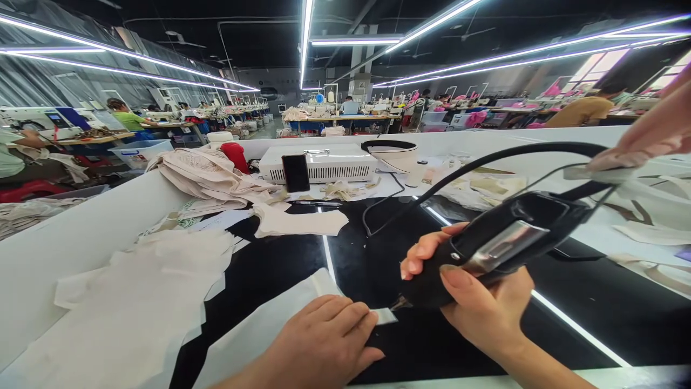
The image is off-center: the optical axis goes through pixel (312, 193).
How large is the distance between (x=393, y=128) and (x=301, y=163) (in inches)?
140.90

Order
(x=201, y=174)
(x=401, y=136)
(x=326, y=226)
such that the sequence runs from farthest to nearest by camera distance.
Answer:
(x=401, y=136) > (x=201, y=174) > (x=326, y=226)

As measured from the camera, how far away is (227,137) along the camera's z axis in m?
0.670

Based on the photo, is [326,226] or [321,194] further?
[321,194]

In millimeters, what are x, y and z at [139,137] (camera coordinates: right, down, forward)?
(-2043, -887, 1980)

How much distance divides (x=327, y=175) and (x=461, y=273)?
0.495 meters

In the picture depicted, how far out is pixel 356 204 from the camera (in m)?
0.496

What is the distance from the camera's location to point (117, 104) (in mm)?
2089

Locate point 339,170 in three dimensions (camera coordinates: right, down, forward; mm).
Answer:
(93, -107, 570)

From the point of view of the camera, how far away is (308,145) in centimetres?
72.6

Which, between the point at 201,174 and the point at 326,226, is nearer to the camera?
the point at 326,226

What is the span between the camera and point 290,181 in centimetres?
54.9

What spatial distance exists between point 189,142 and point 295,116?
2343mm

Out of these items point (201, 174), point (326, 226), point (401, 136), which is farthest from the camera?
point (401, 136)

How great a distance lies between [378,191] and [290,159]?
0.307 meters

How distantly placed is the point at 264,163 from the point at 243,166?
142 millimetres

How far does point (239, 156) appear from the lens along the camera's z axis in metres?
0.608

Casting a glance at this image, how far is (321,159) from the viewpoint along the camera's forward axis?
574 mm

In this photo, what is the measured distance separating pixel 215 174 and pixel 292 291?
0.440 meters

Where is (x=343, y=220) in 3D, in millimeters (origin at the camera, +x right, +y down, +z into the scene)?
(77, 83, 408)

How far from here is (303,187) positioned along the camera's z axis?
565mm

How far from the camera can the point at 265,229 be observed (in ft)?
1.177
